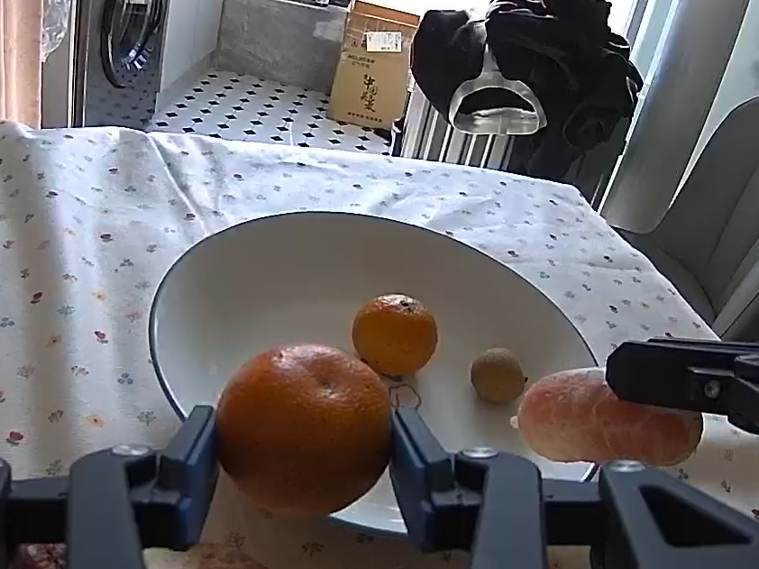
### Which way, up or down in the image, would the little brown round fruit at 497,374 have to slide to end up at the white plate at 226,284?
Up.

### The small mandarin doesn't move. Which way, right or left, does the white plate at 226,284 need to travel in the image to reach it?
Right.

### At a 0.014 m opening, is the little brown round fruit at 497,374 narrow enough for the gripper fingers?
No.

### Could you check if the little brown round fruit at 497,374 is to the left or right of the white plate at 226,284 in this image?
Right.

